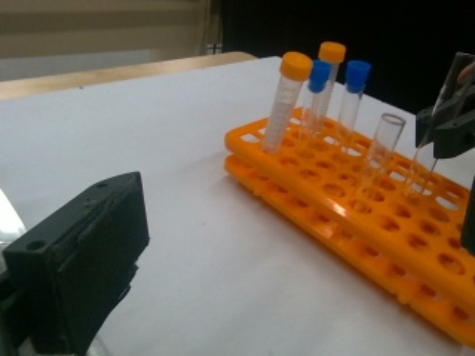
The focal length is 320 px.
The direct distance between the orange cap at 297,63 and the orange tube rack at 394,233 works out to thirteen centimetres.
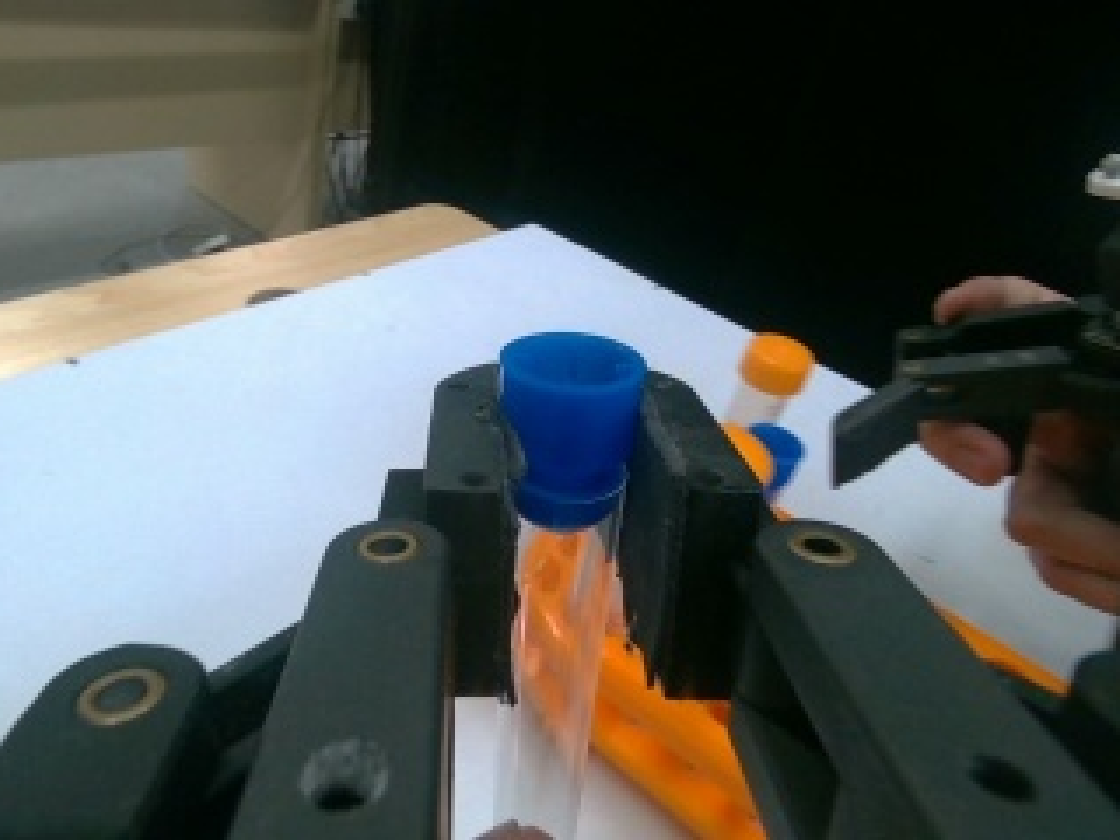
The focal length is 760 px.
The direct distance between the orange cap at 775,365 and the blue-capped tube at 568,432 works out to seventeen centimetres.
